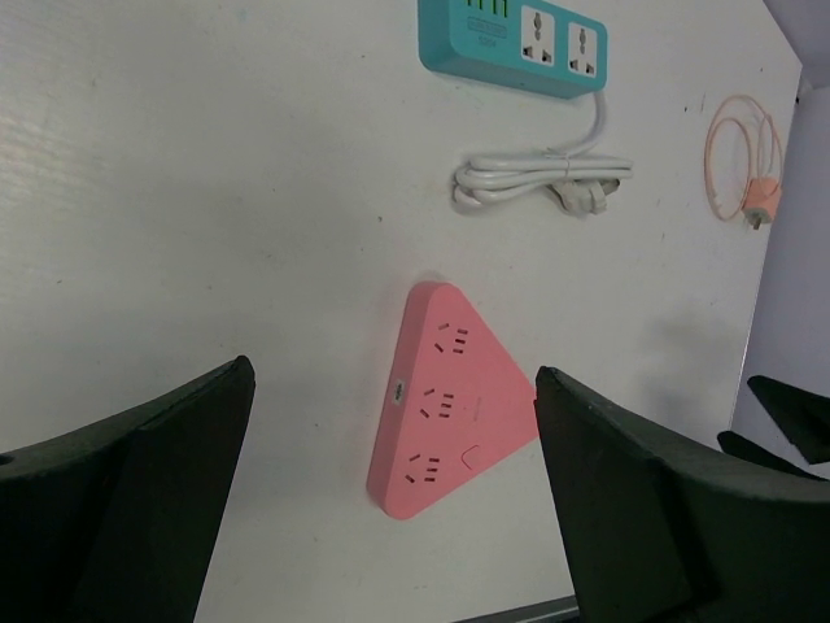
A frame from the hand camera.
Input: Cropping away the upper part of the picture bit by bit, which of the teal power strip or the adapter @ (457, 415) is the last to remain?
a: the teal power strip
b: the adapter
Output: b
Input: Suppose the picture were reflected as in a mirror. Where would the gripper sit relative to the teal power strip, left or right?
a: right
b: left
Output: a
